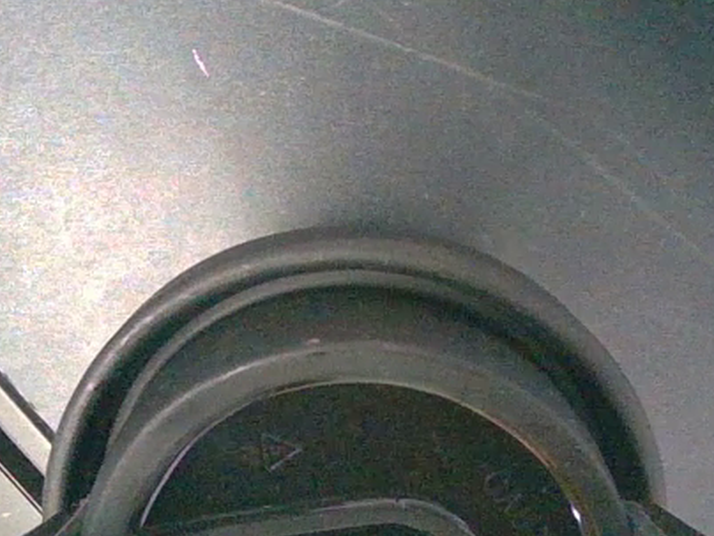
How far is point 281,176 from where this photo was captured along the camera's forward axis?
20.5 cm

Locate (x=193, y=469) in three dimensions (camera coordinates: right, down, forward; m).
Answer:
(-0.020, 0.025, 0.085)

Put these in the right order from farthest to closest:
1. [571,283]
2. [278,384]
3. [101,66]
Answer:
[571,283]
[101,66]
[278,384]

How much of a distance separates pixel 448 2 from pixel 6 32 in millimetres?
124

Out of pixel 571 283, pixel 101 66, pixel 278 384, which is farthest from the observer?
pixel 571 283

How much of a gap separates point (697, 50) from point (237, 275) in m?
0.175

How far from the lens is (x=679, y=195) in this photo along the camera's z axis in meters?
0.215

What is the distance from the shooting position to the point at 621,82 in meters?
0.207

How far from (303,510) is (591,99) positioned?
6.46 inches

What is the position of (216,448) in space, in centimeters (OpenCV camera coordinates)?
(-1.7, 2.2, 8.4)

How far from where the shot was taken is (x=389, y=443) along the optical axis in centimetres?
8.5

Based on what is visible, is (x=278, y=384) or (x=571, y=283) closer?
(x=278, y=384)

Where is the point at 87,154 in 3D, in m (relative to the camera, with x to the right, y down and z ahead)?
(-0.078, -0.033, 0.200)

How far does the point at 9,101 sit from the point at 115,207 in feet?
0.135

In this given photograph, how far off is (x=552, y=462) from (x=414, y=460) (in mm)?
17

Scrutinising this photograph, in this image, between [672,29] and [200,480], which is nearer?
[200,480]

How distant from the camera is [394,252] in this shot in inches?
3.69

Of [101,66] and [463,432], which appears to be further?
[101,66]

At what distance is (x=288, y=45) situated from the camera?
0.198 meters

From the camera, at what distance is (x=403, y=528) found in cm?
9.0

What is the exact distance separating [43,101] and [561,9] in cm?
15.0

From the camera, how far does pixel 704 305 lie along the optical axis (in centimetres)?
22.2

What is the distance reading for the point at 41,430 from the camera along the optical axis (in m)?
0.214
